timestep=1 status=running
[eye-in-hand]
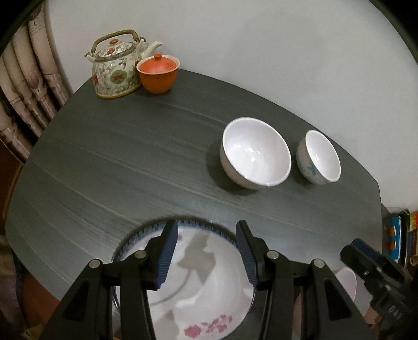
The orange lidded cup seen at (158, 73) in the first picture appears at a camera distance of 23.6 cm.
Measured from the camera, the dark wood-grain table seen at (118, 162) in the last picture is 21.3 cm away.
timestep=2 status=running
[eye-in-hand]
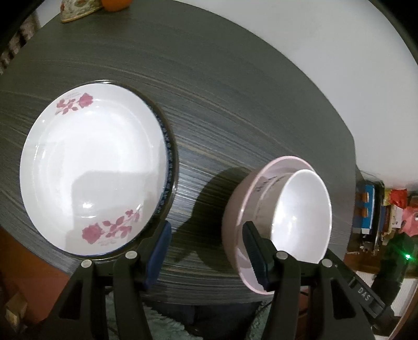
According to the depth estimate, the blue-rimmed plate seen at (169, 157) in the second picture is 13.7 cm from the camera.
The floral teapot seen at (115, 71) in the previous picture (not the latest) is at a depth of 22.1 cm.
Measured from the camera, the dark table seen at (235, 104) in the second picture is 19.5 cm away.
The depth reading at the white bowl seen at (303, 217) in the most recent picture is 15.1 cm.
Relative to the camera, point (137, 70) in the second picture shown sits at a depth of 15.0 cm.
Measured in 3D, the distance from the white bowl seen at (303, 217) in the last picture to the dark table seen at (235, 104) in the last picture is 16.1 cm.
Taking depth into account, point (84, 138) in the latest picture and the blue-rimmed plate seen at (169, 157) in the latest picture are 8.6 cm apart.
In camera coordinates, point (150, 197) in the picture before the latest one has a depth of 20.3 cm.
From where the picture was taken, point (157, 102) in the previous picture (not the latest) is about 28.0 cm away.
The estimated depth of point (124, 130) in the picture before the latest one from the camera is 23.9 cm.
